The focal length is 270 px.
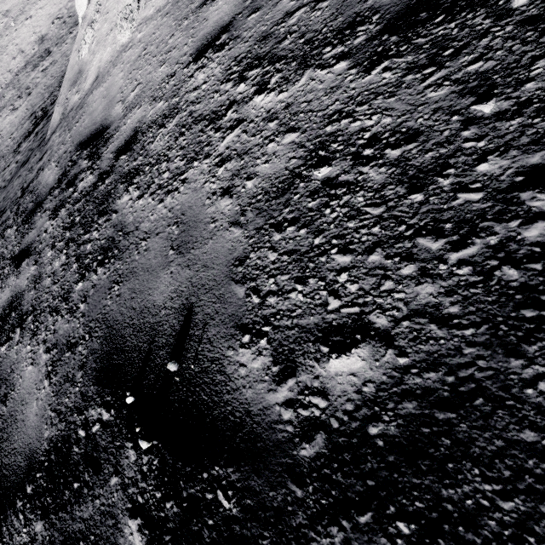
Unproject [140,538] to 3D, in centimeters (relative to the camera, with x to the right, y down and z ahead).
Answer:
(-53, 106, 109)

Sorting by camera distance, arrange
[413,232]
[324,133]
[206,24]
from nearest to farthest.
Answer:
[413,232], [324,133], [206,24]

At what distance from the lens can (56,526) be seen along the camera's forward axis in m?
1.37

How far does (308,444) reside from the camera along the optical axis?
0.88 m

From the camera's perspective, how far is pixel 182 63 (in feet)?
9.19

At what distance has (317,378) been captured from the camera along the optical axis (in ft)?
3.11

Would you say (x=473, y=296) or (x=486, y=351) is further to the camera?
(x=473, y=296)

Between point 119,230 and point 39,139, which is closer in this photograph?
point 119,230

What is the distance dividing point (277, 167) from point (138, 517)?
5.65 feet

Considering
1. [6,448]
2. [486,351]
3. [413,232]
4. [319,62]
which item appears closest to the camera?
[486,351]

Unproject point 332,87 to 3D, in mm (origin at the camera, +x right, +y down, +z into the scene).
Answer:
(318, -980, 1441)

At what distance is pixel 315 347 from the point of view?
3.26ft

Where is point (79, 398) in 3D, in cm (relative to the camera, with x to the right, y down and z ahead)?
(-120, 78, 169)

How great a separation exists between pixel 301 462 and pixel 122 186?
277cm

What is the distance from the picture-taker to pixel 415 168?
1034mm

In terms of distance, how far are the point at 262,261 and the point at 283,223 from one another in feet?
0.69

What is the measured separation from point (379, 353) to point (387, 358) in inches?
1.1

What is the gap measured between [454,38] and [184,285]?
5.59 feet

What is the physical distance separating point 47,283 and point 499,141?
3626 mm

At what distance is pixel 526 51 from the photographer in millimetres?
973

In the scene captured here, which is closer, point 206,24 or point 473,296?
point 473,296

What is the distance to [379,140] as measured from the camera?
1.17 metres

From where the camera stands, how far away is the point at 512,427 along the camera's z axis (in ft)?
2.09
